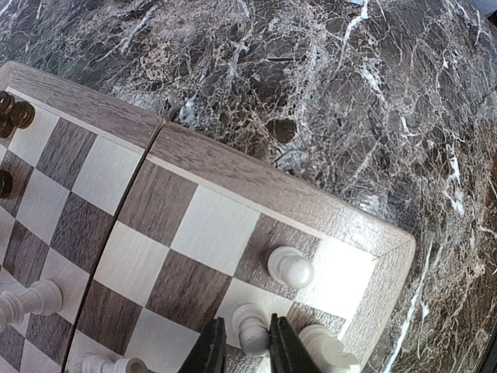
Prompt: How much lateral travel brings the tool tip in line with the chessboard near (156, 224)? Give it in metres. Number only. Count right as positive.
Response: -0.040

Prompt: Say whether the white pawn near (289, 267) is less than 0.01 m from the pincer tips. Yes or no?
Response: No

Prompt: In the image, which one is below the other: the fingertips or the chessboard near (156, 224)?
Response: The fingertips

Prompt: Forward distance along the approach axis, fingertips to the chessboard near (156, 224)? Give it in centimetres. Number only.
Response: 3.3

